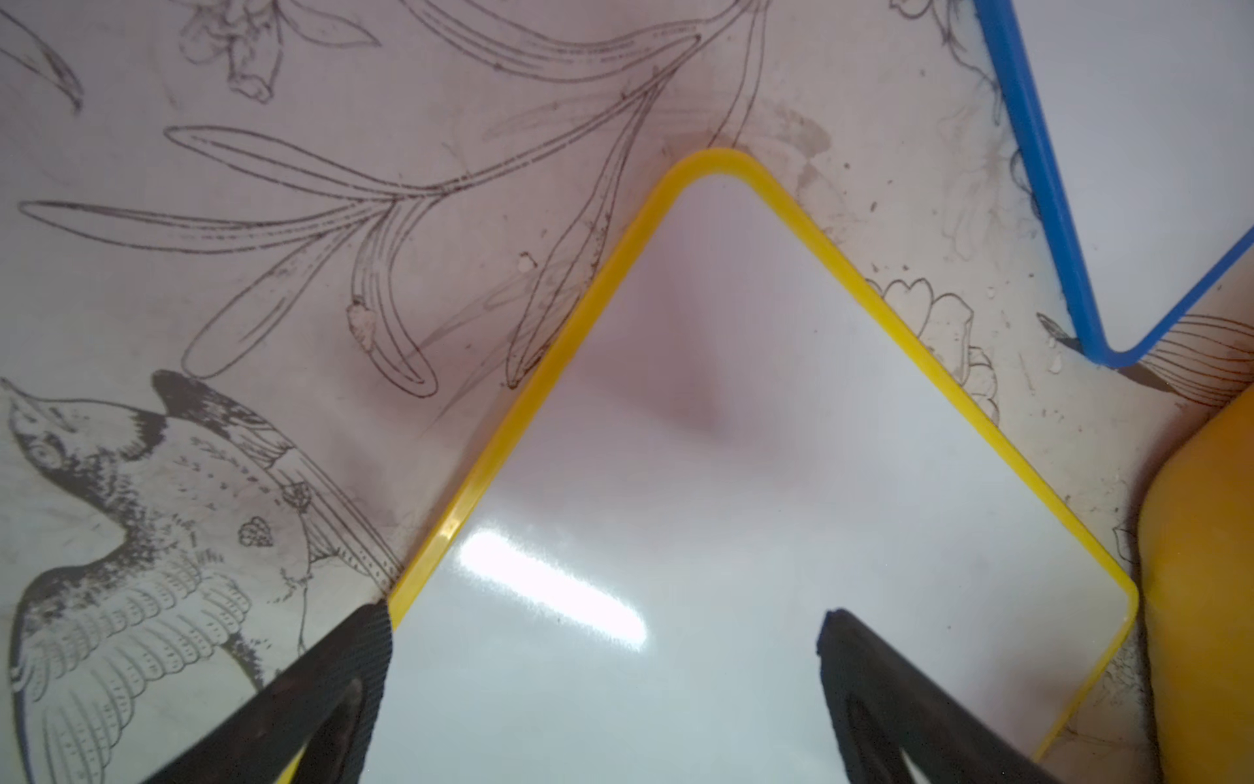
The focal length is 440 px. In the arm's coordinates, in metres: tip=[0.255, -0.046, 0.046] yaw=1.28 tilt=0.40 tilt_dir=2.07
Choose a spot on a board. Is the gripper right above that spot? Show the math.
Board: pixel (742, 466)
Spot straight below the gripper: (572, 546)
Gap right in the picture ≈ 0.054 m
Gap up in the picture ≈ 0.018 m
Picture right, in the arm's axes = (cos(yaw), sin(yaw)) = (cos(1.28), sin(1.28)) = (0.287, 0.958)
Picture up, in the arm's axes = (-sin(yaw), cos(yaw)) = (-0.958, 0.287)
Move = gap right × picture right + gap up × picture up = 0.054 × (0.287, 0.958) + 0.018 × (-0.958, 0.287) = (-0.002, 0.057) m
Target = tip + move = (0.255, -0.046) + (-0.002, 0.057) = (0.253, 0.011) m
Length of the move = √((-0.002)² + 0.057²) = 0.057 m
Lined up (within 0.02 m)? 0.057 ≥ 0.02, so no
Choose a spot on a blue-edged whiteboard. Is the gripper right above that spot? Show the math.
Blue-edged whiteboard: pixel (1125, 77)
Spot straight below the gripper: (572, 546)
Gap right in the picture ≈ 0.190 m
Gap up in the picture ≈ 0.134 m
Picture right, in the arm's axes = (cos(yaw), sin(yaw)) = (cos(1.28), sin(1.28)) = (0.287, 0.958)
Picture up, in the arm's axes = (-sin(yaw), cos(yaw)) = (-0.958, 0.287)
Move = gap right × picture right + gap up × picture up = 0.190 × (0.287, 0.958) + 0.134 × (-0.958, 0.287) = (-0.074, 0.220) m
Target = tip + move = (0.255, -0.046) + (-0.074, 0.220) = (0.181, 0.174) m
Length of the move = √((-0.074)² + 0.220²) = 0.232 m
Lined up (within 0.02 m)? 0.232 ≥ 0.02, so no
